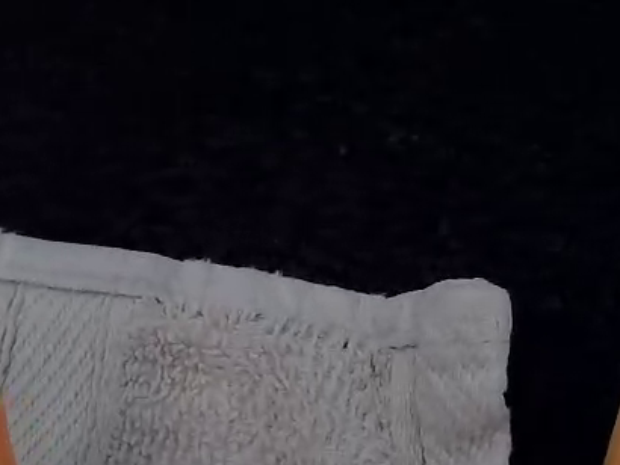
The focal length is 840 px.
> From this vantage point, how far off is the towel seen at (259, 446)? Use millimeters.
119
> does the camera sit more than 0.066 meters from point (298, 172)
yes
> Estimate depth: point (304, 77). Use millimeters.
152
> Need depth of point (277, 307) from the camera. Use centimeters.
12.9
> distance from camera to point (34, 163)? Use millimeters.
155
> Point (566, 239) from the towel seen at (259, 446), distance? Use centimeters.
5.8
